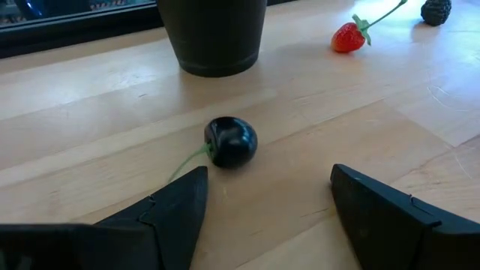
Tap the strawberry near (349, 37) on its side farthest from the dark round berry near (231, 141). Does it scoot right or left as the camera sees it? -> left
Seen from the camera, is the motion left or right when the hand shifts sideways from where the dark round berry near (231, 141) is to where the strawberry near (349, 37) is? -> right
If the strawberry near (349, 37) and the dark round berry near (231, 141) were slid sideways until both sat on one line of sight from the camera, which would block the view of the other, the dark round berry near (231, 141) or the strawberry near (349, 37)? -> the dark round berry
